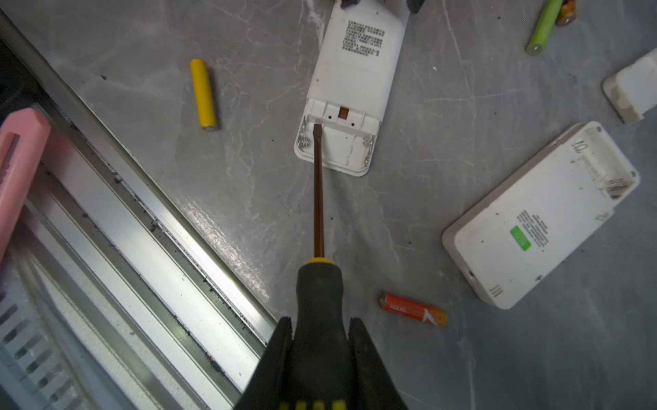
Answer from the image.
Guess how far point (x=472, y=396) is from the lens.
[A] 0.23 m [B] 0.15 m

[B]

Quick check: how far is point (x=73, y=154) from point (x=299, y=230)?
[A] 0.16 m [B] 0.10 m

[A]

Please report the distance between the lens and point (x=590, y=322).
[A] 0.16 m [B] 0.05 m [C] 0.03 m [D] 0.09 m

[A]

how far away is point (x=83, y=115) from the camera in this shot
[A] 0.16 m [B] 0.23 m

[A]

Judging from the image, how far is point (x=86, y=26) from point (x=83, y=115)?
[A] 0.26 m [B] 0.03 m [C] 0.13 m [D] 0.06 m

[D]

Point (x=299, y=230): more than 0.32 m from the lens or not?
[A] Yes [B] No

[B]

